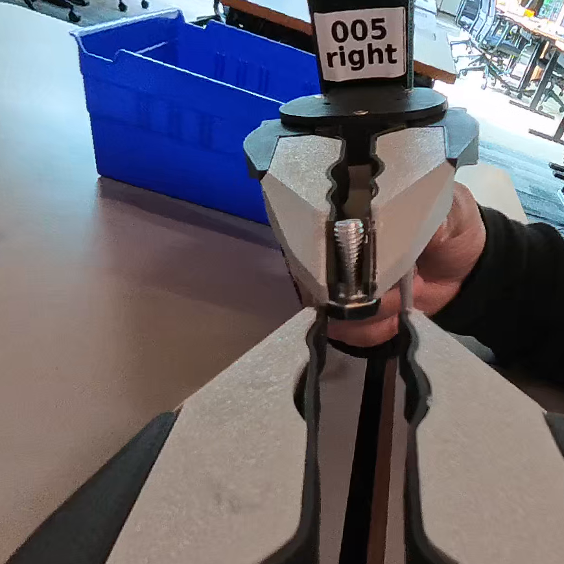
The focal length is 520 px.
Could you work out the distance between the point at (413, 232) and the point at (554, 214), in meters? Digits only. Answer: 3.412
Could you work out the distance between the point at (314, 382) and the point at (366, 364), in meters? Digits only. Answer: 0.234
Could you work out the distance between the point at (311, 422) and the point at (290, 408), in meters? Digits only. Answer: 0.014
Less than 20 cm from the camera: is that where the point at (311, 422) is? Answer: Yes
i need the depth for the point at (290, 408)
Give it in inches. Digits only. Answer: 3.7
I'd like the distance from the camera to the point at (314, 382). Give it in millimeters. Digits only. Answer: 108
